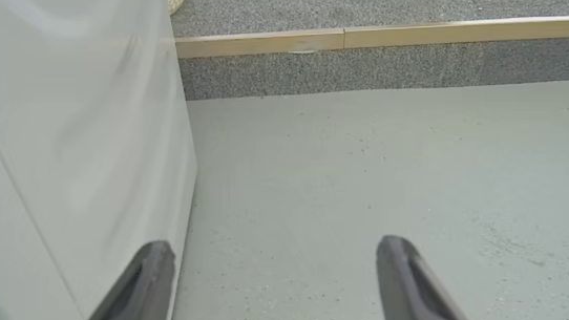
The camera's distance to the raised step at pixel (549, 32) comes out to 872 mm.
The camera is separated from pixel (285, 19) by 897 mm.
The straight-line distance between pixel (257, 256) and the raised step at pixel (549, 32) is 623 mm.
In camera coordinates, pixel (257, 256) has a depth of 652 mm.
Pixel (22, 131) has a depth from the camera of 262 mm.
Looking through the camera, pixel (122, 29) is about 432 mm away.
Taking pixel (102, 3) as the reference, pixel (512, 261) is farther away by 251 mm.
